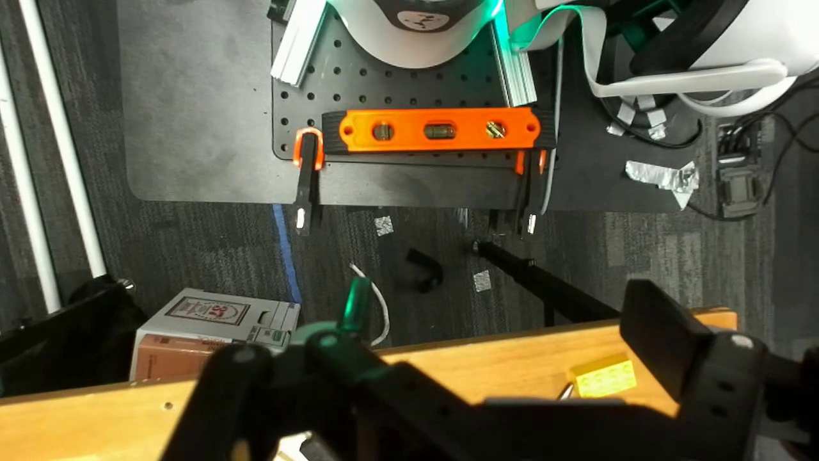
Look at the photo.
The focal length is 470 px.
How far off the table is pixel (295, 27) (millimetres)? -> 15 millimetres
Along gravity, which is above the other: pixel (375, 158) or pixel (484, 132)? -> pixel (484, 132)
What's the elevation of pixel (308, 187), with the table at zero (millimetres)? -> 30 millimetres
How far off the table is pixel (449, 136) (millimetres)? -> 16 millimetres
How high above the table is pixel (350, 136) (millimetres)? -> 16 millimetres
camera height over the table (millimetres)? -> 506 millimetres
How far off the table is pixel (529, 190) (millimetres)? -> 0 millimetres
